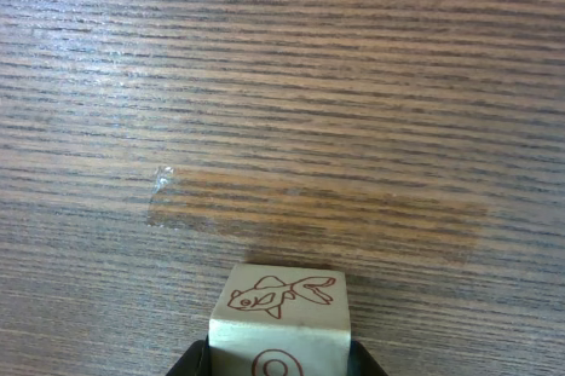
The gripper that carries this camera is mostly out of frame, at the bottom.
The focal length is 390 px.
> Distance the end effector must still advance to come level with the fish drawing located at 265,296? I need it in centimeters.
0.5
